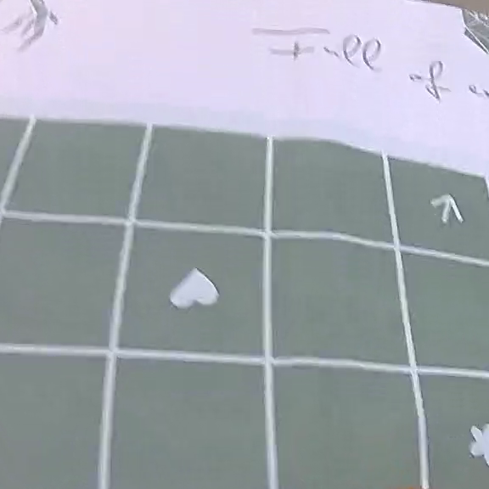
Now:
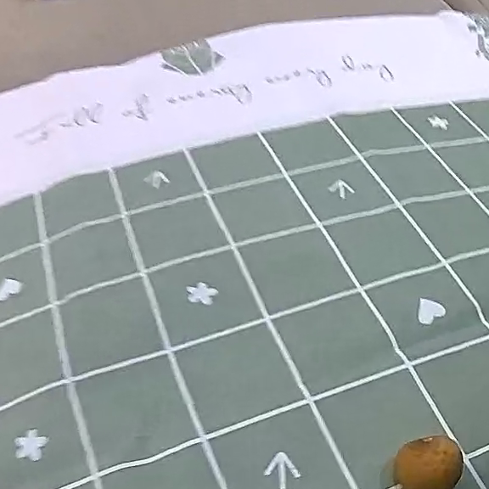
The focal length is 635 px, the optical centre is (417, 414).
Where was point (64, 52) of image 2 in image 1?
out of view
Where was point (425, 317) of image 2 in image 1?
out of view
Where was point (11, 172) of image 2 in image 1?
[236, 84]
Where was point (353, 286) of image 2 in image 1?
out of view
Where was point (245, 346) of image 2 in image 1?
out of view
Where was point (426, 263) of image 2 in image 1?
out of view
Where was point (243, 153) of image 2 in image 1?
out of view
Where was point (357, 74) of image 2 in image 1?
out of view
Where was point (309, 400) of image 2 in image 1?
out of view
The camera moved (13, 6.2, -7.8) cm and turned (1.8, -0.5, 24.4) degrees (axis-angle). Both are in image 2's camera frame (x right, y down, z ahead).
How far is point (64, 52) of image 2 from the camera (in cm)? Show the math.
In image 1: out of view, so can't triangulate
Depth by eye ≈ 39.3 cm
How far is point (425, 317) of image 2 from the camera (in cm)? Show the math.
In image 1: out of view, so can't triangulate
Depth by eye ≈ 29.9 cm
